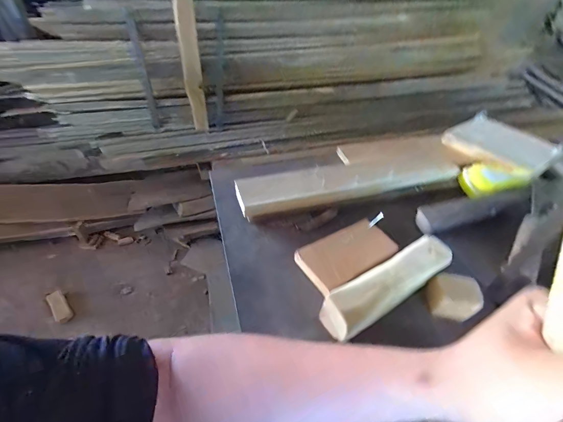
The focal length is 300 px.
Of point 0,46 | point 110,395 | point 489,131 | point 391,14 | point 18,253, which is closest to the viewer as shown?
point 110,395

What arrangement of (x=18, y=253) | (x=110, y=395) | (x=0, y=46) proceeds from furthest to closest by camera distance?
(x=18, y=253) → (x=0, y=46) → (x=110, y=395)

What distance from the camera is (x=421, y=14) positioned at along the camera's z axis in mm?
1468

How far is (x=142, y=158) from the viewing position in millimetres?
1368

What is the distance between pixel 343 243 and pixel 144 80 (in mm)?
1301

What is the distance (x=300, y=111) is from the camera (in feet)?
4.612

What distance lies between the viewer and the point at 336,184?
48.2 cm

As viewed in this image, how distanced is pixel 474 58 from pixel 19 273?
2.221 meters

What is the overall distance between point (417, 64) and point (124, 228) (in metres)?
1.599

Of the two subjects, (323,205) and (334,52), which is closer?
(323,205)

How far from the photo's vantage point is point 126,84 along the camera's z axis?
51.19 inches

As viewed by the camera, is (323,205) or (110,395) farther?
(323,205)

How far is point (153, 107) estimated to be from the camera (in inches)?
54.26

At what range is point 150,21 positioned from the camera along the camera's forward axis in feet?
3.924

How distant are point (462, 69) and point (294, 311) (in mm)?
1595

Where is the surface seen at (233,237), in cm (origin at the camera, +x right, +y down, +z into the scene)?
(-7.1, 4.0, 44.1)

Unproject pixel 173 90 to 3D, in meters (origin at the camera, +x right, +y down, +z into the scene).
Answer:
(-0.484, -0.542, 1.341)

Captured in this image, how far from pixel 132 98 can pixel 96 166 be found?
480 mm

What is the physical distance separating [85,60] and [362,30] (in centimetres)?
124.9

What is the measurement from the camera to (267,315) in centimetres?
35.7

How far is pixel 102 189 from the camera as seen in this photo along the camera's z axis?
1.471 meters

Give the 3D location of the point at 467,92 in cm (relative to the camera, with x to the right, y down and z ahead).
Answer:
(93.0, -59.5, 149.2)
